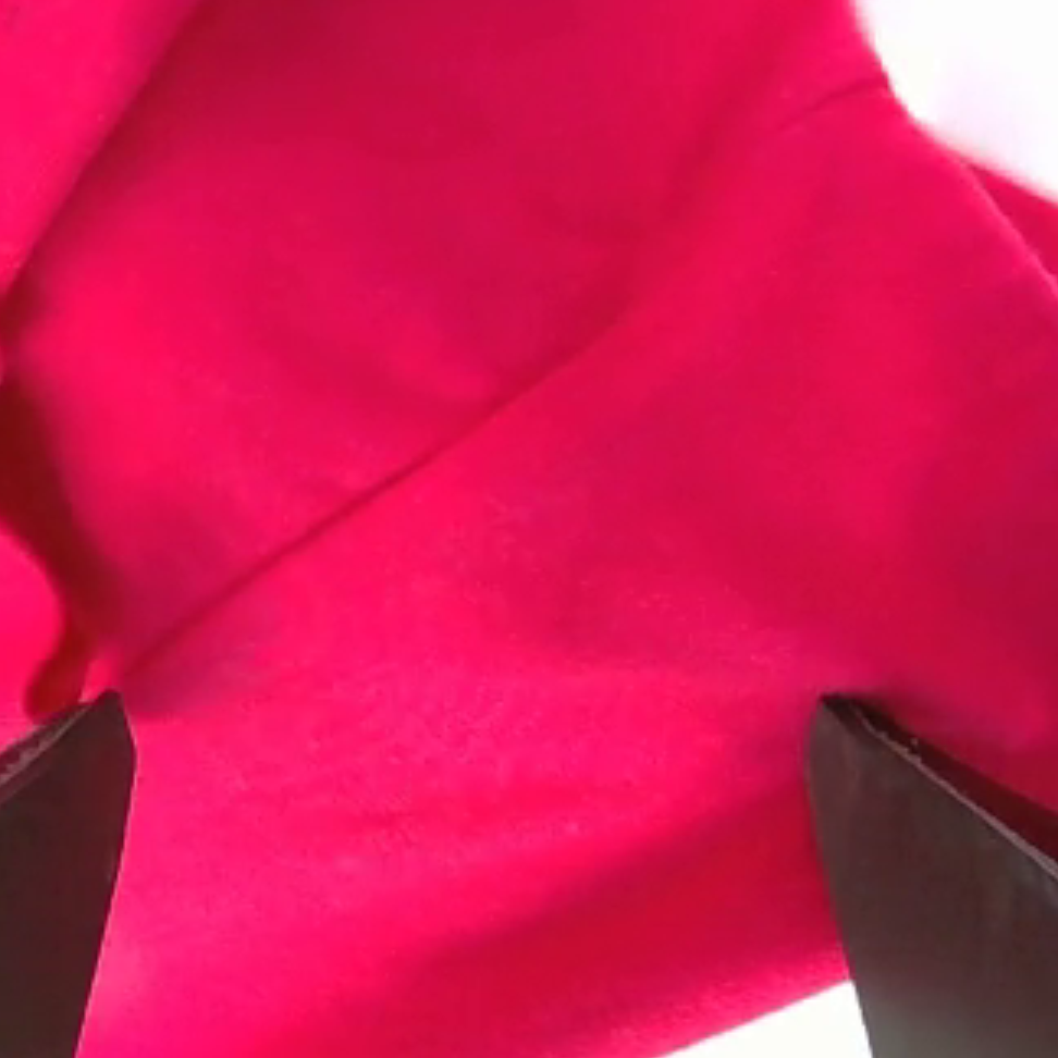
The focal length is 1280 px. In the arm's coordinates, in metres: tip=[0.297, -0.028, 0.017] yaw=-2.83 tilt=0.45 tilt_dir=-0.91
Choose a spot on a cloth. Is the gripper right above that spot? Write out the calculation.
Cloth: at (426, 426)
Going straight down, the gripper lands at: (467, 736)
Gap right in the image ≈ -0.005 m
Gap up in the image ≈ 0.037 m
Image right, in the arm's axes = (cos(yaw), sin(yaw)) = (cos(-2.83), sin(-2.83)) = (-0.952, -0.307)
Image up, in the arm's axes = (-sin(yaw), cos(yaw)) = (0.307, -0.952)
Move = gap right * image right + gap up * image up = -0.005 * (-0.952, -0.307) + 0.037 * (0.307, -0.952) = (0.016, -0.034) m
Target = tip + move = (0.297, -0.028) + (0.016, -0.034) = (0.313, -0.062) m
Length of the move = sqrt(0.016^2 + (-0.034)^2) = 0.038 m
Lined up (within 0.02 m)? 0.038 >= 0.02, so no
